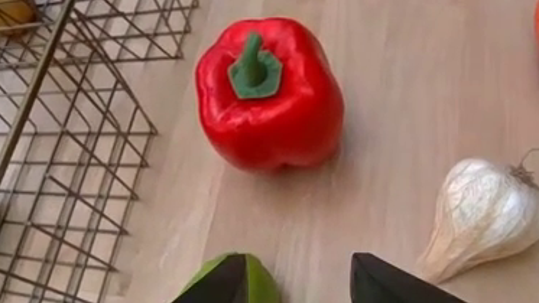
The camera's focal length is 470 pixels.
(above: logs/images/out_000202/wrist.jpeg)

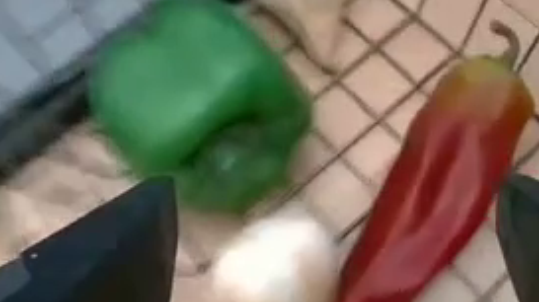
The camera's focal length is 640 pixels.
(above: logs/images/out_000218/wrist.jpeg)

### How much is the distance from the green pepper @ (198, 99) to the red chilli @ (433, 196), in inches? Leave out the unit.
3.7

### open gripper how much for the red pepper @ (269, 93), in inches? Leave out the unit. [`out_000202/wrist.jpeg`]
2.8

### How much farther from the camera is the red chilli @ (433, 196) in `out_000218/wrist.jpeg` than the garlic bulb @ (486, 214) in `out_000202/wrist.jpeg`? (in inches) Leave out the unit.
1.5

